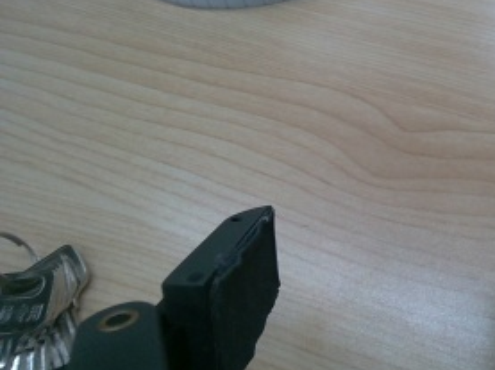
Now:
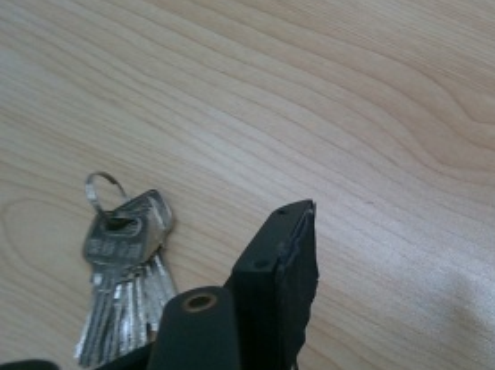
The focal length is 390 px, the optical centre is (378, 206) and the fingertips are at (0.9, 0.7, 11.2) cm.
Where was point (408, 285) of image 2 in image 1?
[352, 306]
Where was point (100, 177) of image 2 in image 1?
[4, 239]
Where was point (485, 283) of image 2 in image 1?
[435, 292]
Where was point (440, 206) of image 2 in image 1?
[379, 219]
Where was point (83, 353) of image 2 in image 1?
out of view
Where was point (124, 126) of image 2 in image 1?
[38, 185]
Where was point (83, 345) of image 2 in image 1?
out of view
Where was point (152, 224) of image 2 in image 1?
[60, 280]
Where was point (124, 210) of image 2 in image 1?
[30, 270]
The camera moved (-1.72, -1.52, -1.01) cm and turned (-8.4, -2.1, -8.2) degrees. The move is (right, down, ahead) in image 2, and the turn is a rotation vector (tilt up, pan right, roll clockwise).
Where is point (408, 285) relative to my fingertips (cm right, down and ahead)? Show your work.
Same point in image 1: (352, 306)
Lens distortion: small
Without the rotation = (352, 306) rotated by (8.4, 2.1, 8.2) degrees = (357, 243)
Disparity in x = 357 - 408 = -51 px
Pixels from centre = 357 - 378 = -21 px
Depth = (focal length * move right - pixels from centre * move ahead) / disparity = (390 * (-1.72) - (-21) * (-1.01)) / (-51) = (-670.8 - 21.21) / (-51) = -692.01 / (-51) = 13.6 cm
Right of the camera = (x - centre x) * depth / focal length = (408 - 378) * 13.6 / 390 = 1.0 cm
Down from the camera = (y - centre y) * depth / focal length = (285 - 206) * 13.6 / 390 = 2.8 cm
From the fingertips = (right, down, depth) - fingertips = (1.0, 2.8, 13.6) - (0.9, 0.7, 11.2) = (0.1, 2.1, 2.4) cm
Between the fingers? no
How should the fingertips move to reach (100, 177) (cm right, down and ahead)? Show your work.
Same point in image 1: (4, 239)
Lens distortion: small
Without the rotation = (4, 239) rotated by (8.4, 2.1, 8.2) degrees = (31, 130)
Disparity in x = 31 - 100 = -69 px
Pixels from centre = 31 - 378 = -347 px
Depth = (focal length * move right - pixels from centre * move ahead) / disparity = (390 * (-1.72) - (-347) * (-1.01)) / (-69) = (-670.8 - 350.47) / (-69) = -1021.27 / (-69) = 14.8 cm
Right of the camera ≈ -10.7 cm
Down from the camera ≈ -1.1 cm
From the fingertips = (right, down, depth) - fingertips = (-10.7, -1.1, 14.8) - (0.9, 0.7, 11.2) = (-11.6, -1.8, 3.6) cm
Between the fingers? no
